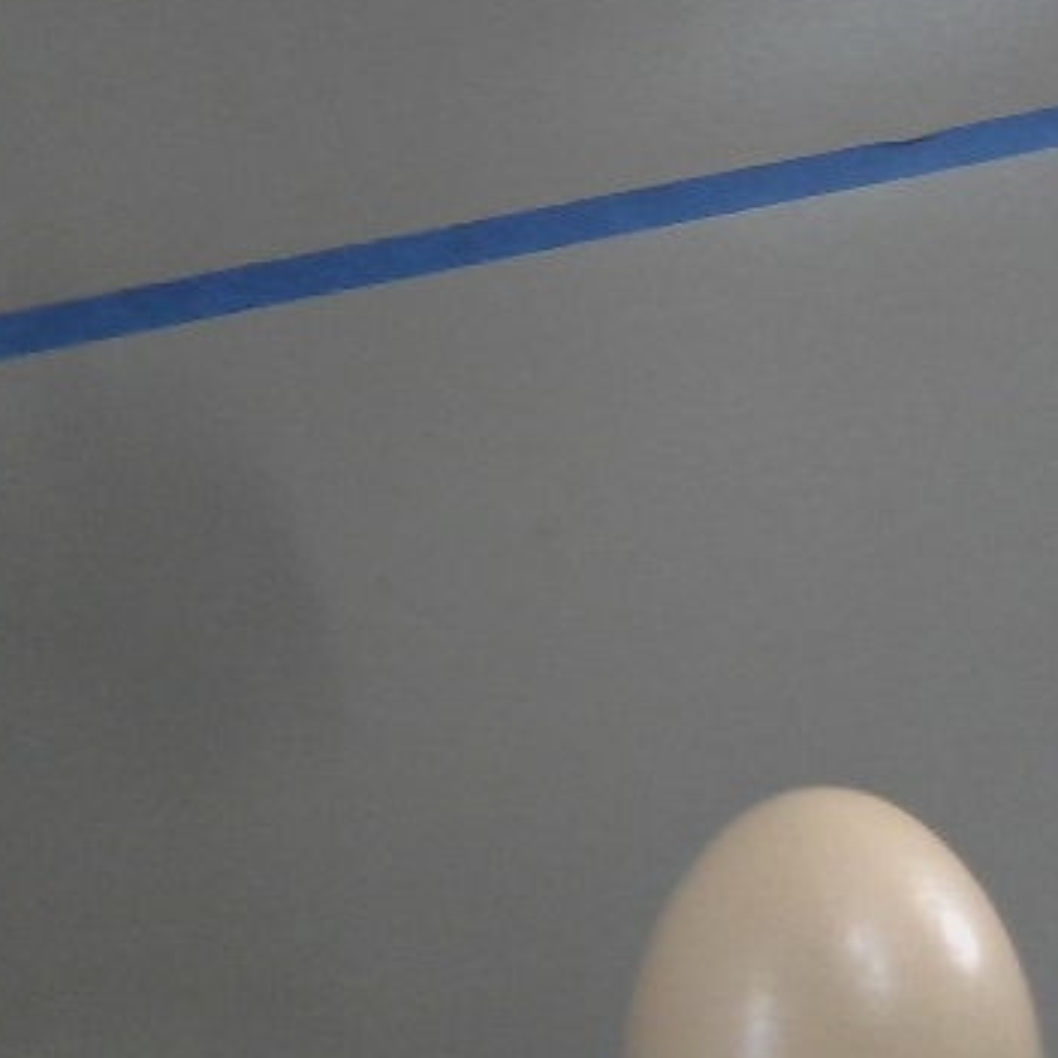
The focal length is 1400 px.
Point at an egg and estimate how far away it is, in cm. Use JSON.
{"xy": [833, 969], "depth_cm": 14.8}
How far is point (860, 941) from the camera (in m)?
0.150
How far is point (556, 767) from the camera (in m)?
0.303
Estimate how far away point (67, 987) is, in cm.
28.2
